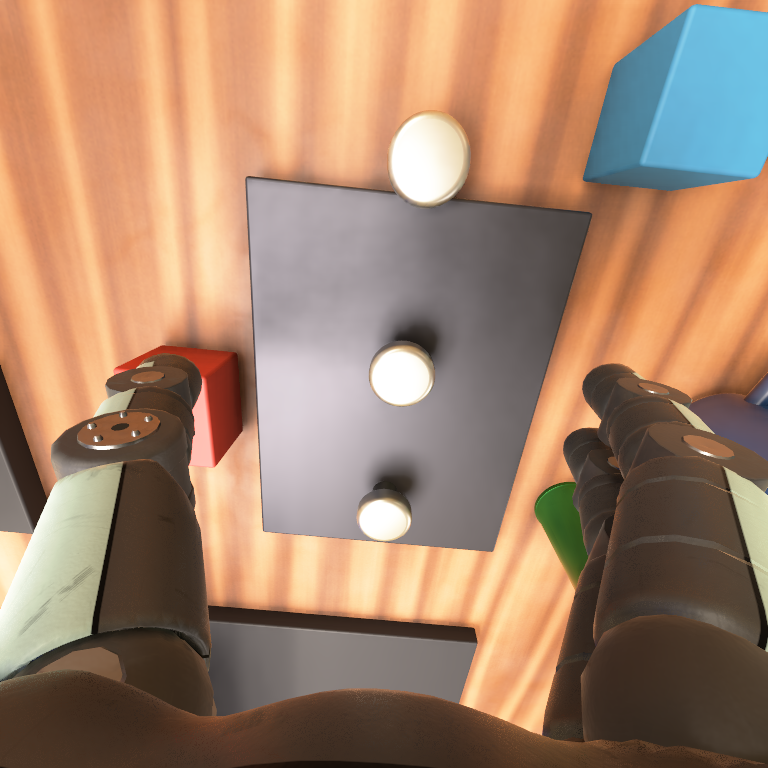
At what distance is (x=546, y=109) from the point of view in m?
0.178

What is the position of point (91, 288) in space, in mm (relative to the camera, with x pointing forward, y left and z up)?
(218, 179, 59)

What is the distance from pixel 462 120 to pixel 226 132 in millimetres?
122

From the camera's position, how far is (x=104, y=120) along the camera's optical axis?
184 millimetres

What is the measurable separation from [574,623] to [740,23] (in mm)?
206

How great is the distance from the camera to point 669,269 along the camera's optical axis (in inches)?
8.13

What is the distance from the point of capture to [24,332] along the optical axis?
230mm

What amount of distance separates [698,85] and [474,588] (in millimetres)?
345

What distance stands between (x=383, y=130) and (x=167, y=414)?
0.174 meters

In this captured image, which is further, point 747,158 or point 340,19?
point 340,19

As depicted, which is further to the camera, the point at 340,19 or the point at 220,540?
the point at 220,540

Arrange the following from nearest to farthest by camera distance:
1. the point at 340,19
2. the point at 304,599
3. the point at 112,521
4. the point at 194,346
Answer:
1. the point at 112,521
2. the point at 340,19
3. the point at 194,346
4. the point at 304,599

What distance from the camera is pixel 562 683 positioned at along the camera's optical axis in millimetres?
67

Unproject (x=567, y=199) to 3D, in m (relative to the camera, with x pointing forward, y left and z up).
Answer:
(0.194, -0.100, 0.101)

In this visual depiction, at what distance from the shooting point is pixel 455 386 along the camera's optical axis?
0.222 metres

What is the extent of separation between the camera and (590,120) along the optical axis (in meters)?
0.180

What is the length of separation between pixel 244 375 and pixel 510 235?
183 mm

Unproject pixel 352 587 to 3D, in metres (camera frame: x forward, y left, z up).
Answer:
(0.316, 0.028, -0.181)

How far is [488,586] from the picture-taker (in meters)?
0.312

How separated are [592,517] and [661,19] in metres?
0.226

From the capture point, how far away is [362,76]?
17.5cm

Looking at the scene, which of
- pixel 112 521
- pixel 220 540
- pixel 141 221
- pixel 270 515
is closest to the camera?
pixel 112 521

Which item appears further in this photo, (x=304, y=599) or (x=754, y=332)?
(x=304, y=599)
